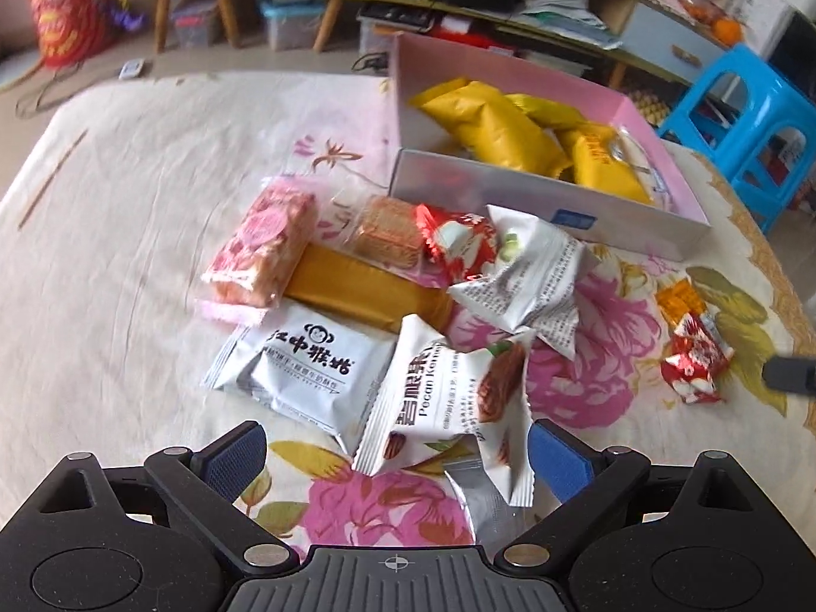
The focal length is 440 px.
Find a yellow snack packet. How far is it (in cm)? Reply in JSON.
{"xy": [330, 281], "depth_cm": 23.4}
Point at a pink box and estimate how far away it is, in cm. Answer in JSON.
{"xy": [446, 181], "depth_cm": 25.5}
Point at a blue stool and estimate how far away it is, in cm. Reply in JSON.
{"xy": [753, 187], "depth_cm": 86.1}
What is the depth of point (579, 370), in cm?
23.7
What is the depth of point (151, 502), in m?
0.081
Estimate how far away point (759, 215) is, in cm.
96.8
